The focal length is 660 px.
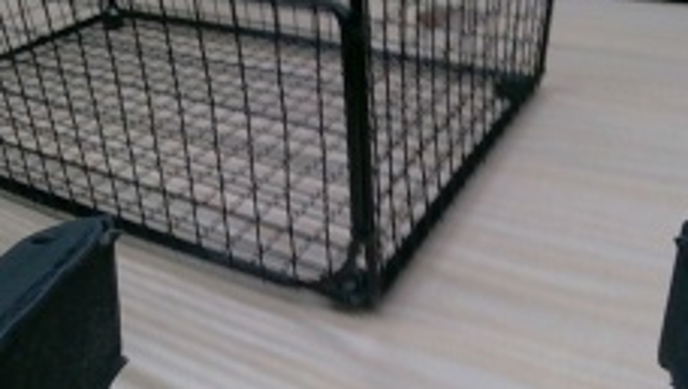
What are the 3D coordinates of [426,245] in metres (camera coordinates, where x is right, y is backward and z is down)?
(0.031, -0.247, 0.019)

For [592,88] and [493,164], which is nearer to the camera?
[493,164]

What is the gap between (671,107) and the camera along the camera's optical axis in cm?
33.3

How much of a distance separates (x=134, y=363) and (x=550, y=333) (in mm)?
131

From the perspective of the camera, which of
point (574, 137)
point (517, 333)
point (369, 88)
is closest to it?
point (369, 88)

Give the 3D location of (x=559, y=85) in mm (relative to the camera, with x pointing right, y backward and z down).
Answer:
(117, -361, -59)

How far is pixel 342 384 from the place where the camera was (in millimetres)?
192

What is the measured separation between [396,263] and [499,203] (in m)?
0.064

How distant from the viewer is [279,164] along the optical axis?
29.8cm

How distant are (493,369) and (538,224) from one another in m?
0.078

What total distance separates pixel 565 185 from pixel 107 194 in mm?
197

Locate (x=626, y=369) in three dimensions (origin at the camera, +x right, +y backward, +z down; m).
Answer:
(0.083, -0.194, 0.051)

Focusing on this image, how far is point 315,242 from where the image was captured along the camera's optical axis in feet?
0.812

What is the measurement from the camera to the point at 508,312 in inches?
8.50

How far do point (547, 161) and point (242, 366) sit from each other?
0.554ft

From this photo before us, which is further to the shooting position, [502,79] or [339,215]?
[502,79]

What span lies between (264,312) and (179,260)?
45 millimetres

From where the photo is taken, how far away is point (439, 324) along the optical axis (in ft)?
0.697

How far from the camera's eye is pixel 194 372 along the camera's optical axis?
19.9 centimetres

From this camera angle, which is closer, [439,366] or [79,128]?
[439,366]

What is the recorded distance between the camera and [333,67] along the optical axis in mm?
390

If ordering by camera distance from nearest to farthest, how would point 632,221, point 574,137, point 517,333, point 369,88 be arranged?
point 369,88, point 517,333, point 632,221, point 574,137

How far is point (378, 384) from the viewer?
19.2 cm
